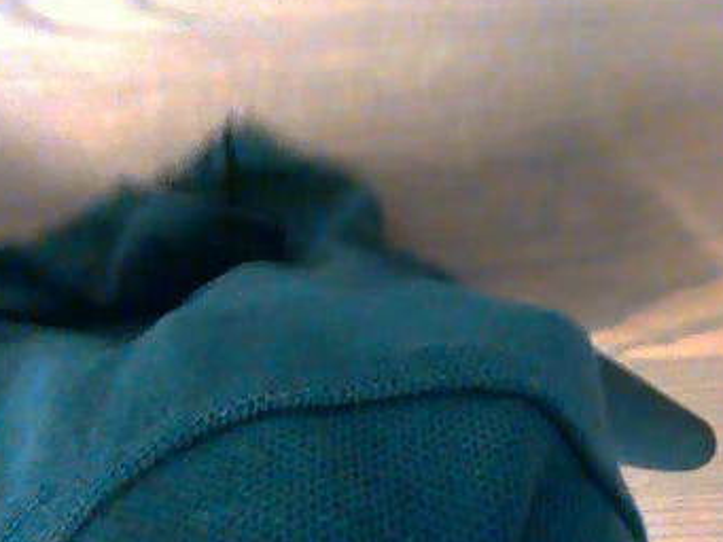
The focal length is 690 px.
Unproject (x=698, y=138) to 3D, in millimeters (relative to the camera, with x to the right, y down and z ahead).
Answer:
(184, -72, 355)

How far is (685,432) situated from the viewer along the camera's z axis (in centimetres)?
32.5

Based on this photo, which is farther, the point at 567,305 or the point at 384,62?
the point at 384,62

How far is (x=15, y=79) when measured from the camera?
1.541 ft

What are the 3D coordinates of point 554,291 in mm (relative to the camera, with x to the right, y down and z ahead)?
(103, 11, 357)

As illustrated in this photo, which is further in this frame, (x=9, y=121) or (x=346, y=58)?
(x=9, y=121)

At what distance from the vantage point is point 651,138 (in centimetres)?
36.1

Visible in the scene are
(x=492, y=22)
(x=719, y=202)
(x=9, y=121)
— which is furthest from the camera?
(x=9, y=121)

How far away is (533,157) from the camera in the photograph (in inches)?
14.77

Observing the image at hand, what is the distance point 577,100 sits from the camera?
0.376 metres

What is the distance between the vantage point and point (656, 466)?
326 mm

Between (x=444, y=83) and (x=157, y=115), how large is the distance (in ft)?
0.586

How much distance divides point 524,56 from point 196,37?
8.18 inches

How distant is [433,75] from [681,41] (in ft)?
0.471

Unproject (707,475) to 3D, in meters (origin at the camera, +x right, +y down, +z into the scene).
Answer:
(0.168, 0.100, 0.321)

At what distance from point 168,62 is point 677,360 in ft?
1.150

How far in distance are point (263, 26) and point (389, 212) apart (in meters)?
0.150

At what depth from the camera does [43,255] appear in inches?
17.07

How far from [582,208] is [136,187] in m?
0.263

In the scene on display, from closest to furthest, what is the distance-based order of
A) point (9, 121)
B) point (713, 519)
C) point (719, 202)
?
point (713, 519) → point (719, 202) → point (9, 121)

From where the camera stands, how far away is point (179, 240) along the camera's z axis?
0.412m

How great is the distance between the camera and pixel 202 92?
0.434m
